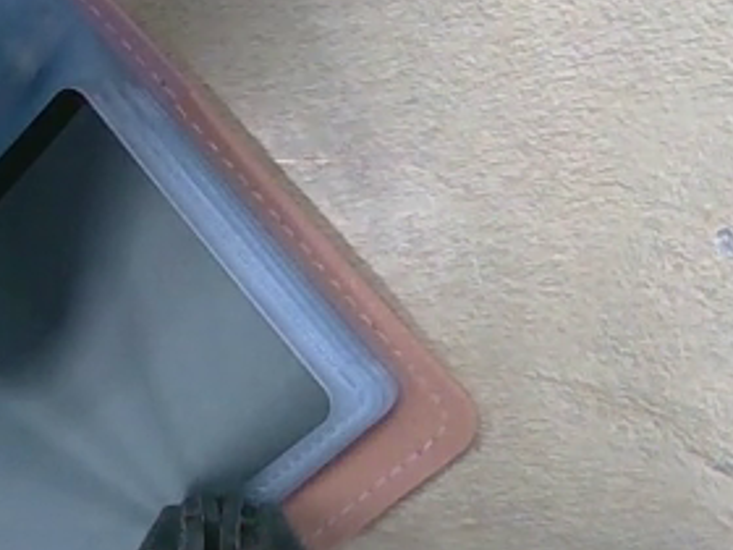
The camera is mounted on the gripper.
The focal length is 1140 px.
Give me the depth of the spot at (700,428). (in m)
0.143 m
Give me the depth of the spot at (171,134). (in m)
0.145 m
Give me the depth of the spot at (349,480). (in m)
0.156 m
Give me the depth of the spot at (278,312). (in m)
0.145 m
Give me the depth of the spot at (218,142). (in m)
0.148 m
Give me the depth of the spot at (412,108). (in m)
0.142 m
